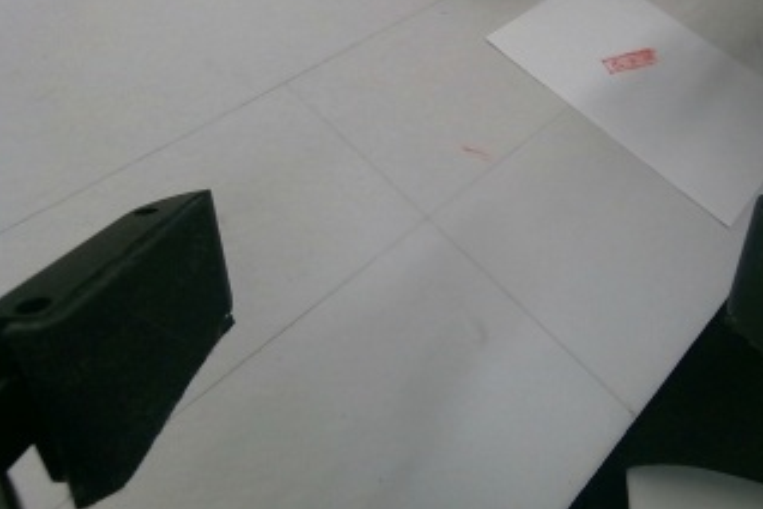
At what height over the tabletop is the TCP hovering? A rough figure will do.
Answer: The tips are 85 mm up.
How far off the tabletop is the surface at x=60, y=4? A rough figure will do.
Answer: It's 0 mm up.
